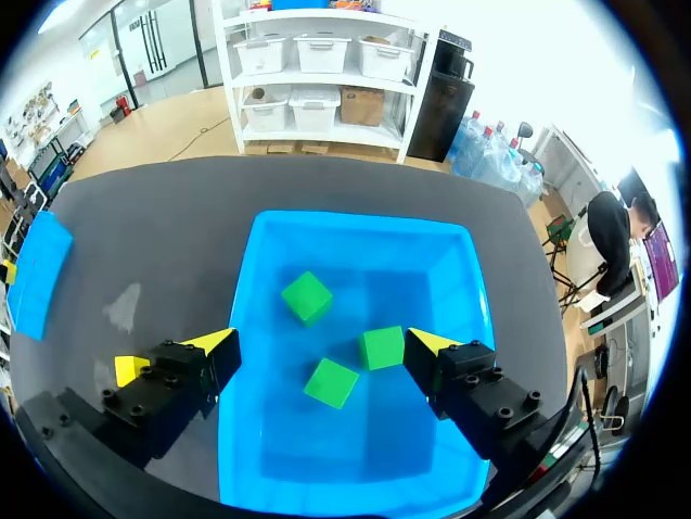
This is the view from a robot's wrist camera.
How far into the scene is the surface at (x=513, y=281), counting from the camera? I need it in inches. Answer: Roughly 9 inches
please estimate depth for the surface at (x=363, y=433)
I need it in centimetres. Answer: Roughly 15 centimetres
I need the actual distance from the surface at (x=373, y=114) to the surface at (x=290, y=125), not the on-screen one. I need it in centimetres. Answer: Roughly 54 centimetres
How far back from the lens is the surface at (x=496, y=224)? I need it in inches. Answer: Roughly 11 inches
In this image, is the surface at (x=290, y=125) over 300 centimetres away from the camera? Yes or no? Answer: No
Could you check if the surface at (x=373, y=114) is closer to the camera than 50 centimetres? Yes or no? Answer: No
